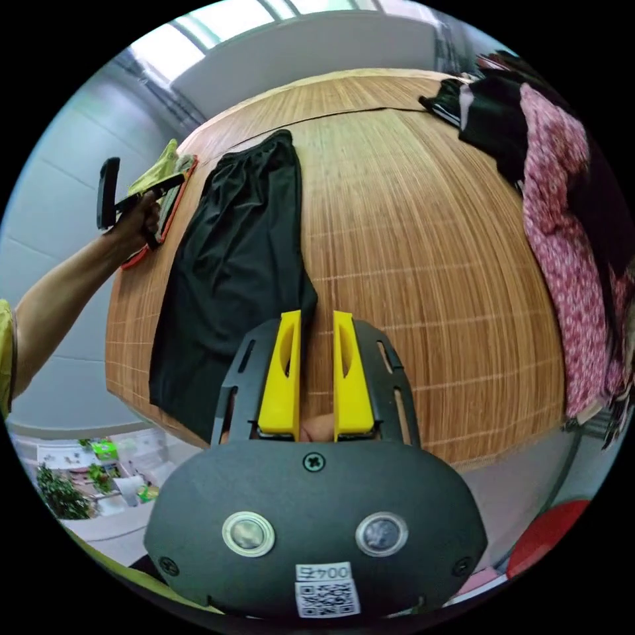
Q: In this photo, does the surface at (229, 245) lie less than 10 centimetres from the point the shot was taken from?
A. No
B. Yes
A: A. No
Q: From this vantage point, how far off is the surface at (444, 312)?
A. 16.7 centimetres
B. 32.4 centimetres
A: A. 16.7 centimetres
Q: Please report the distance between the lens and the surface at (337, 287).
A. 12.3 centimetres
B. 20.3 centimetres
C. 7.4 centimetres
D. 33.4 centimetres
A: B. 20.3 centimetres
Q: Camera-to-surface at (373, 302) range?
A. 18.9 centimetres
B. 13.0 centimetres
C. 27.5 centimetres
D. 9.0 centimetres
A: A. 18.9 centimetres
